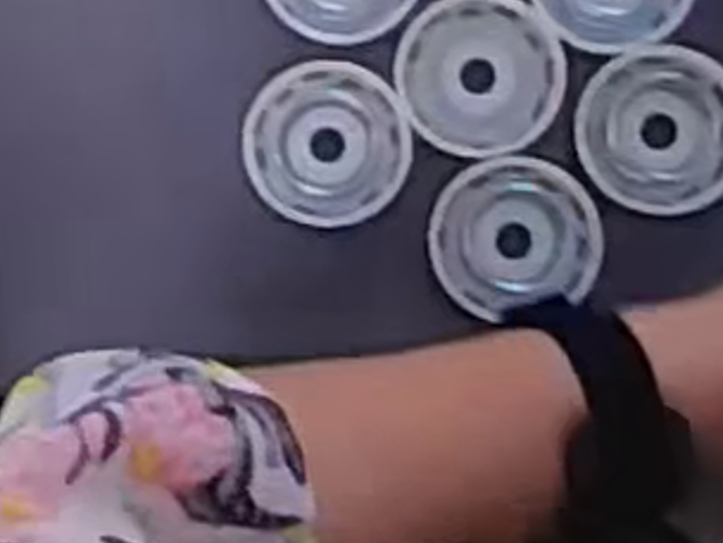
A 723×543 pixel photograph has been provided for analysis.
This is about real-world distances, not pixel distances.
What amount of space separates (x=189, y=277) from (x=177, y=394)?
0.814 ft

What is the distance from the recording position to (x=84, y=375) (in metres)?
0.426

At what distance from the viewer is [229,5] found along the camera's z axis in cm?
66.4

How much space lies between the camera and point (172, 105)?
663mm

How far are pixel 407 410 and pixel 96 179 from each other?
258mm

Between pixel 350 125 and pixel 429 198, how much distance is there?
0.040 m

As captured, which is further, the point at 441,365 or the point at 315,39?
the point at 315,39

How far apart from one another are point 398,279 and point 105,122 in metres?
0.128

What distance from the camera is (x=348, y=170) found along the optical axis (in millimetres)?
651

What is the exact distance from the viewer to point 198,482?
0.411 meters

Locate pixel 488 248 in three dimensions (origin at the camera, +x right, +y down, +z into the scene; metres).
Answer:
(0.047, -0.009, 0.652)

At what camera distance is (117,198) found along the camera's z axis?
661 mm

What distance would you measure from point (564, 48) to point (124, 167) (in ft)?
0.562

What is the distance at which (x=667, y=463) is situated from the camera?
18.82 inches

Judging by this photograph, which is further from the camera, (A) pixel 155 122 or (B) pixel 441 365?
(A) pixel 155 122

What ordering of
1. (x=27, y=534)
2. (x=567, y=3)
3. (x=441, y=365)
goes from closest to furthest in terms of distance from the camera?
(x=27, y=534), (x=441, y=365), (x=567, y=3)

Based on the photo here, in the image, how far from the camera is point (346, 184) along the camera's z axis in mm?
652

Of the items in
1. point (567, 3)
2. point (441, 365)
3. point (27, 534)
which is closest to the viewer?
point (27, 534)

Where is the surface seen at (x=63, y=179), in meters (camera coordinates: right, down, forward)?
(-0.116, -0.035, 0.665)

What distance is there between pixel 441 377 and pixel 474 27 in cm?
23.4

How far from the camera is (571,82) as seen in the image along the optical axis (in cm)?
64.8

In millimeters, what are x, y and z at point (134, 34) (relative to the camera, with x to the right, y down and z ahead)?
(-88, -92, 666)
